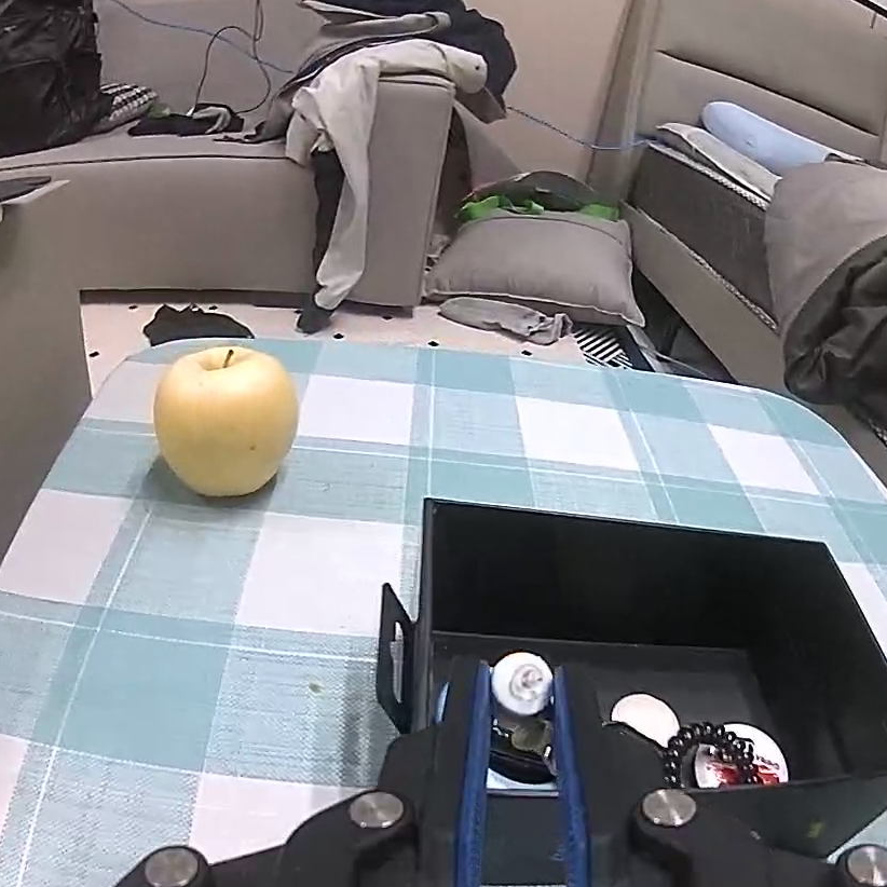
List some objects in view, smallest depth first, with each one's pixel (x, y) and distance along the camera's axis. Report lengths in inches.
- black beaded bracelet: [737, 750], 9.6 in
- white round lid: [647, 714], 10.5 in
- yellow apple: [226, 418], 11.1 in
- gray pillow: [577, 267], 54.8 in

